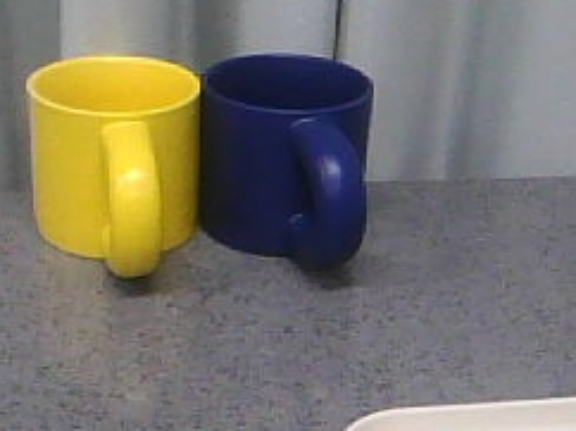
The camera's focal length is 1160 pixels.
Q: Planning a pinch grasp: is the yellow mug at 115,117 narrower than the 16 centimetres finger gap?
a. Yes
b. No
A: a
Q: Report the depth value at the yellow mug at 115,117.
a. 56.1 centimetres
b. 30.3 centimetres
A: a
